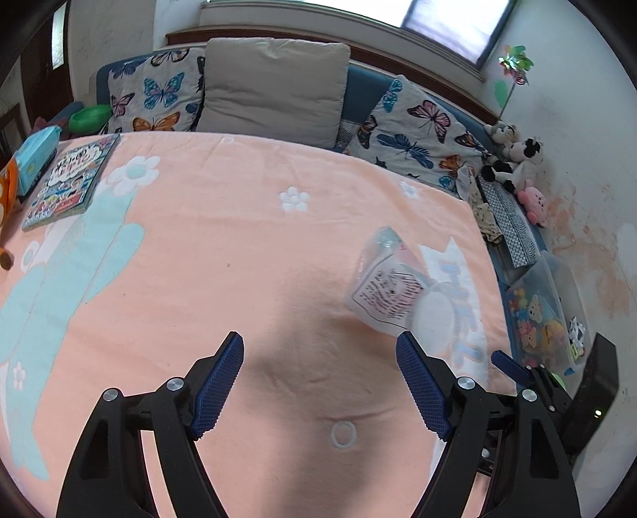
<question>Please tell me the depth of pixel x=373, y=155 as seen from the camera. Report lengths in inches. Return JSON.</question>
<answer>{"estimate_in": 35.4}</answer>
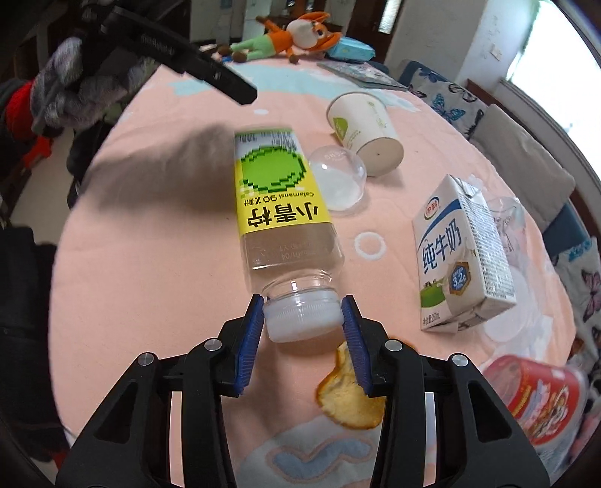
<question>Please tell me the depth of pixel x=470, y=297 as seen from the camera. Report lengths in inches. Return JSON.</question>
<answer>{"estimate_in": 4.0}</answer>
